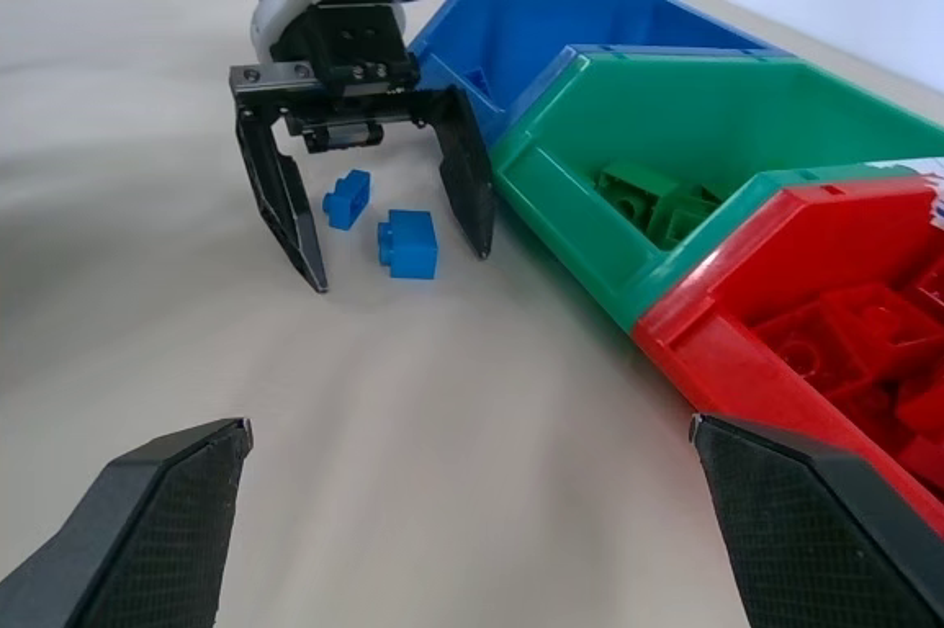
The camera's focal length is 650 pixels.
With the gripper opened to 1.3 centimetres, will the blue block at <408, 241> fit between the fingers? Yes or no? no
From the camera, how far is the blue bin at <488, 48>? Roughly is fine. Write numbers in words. thirty-seven centimetres
